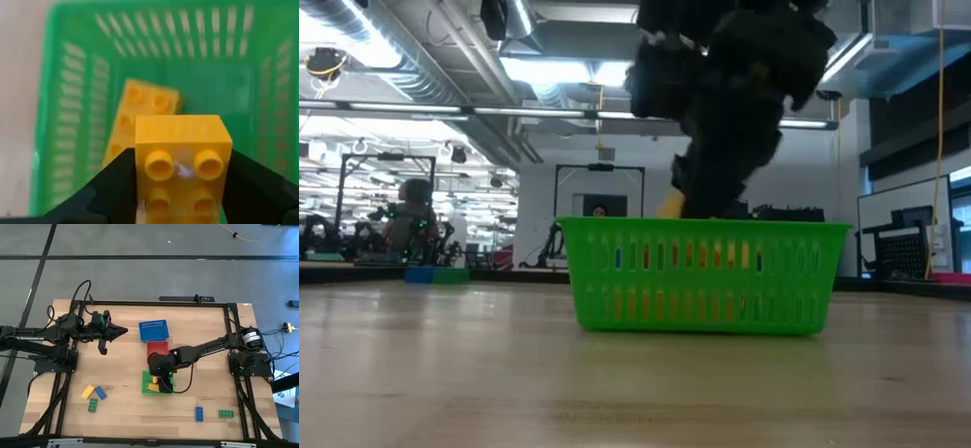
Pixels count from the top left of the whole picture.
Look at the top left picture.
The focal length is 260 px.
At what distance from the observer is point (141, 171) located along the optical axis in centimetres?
8.8

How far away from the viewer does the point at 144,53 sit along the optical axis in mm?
154

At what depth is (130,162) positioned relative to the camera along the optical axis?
0.087m

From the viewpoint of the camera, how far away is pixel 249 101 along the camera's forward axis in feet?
0.485

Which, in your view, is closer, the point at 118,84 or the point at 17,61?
the point at 118,84

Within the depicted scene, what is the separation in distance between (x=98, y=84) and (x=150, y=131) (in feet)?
0.248

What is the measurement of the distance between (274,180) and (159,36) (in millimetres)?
91

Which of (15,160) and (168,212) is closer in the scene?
(168,212)

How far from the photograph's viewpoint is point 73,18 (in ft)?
0.398

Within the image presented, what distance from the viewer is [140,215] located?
9.5 cm

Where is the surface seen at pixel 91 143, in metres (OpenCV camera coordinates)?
(-0.033, 0.018, 0.150)

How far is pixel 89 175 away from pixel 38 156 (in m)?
0.039

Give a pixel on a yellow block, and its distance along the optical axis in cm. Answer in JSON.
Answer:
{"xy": [180, 172], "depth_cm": 8.8}

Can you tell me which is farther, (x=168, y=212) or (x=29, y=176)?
(x=29, y=176)

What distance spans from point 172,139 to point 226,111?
2.97 inches

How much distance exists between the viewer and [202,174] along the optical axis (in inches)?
3.36

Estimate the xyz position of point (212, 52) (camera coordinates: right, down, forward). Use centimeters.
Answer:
(3.5, -3.3, 14.6)

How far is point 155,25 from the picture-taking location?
12.7 centimetres
